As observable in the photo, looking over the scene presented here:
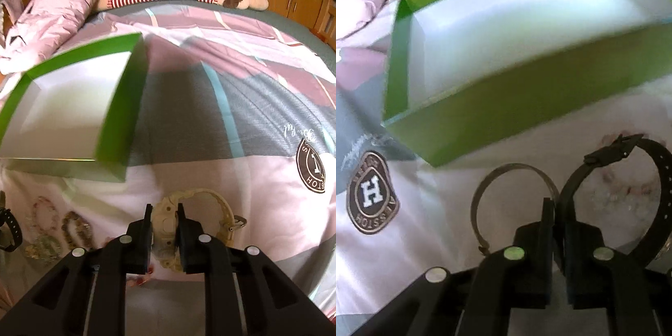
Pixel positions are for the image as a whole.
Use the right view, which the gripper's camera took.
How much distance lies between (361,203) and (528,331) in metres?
0.188

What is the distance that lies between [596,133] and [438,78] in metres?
0.172

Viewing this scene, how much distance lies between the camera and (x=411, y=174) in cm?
21.2

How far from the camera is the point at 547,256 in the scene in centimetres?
8.1

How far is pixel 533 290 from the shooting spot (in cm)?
6.9

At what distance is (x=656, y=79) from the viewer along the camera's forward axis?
0.598 feet

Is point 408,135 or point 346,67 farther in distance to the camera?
point 346,67

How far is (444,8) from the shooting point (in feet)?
0.874

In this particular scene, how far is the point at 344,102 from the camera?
0.966 feet

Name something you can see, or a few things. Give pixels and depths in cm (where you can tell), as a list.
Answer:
- black watch strap (671, 183): 10.9 cm
- empty green box (556, 94): 16.9 cm
- silver bangle (491, 191)

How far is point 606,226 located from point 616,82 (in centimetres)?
11.0

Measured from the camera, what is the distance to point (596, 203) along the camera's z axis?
0.164 meters

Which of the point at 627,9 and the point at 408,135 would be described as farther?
the point at 627,9

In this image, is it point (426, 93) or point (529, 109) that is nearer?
point (529, 109)

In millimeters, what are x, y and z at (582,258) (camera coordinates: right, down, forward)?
(25, 31, 77)

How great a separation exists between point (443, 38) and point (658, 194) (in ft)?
0.942

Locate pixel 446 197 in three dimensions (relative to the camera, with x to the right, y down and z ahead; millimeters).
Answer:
(-47, 24, 197)

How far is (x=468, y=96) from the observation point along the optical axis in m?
0.147
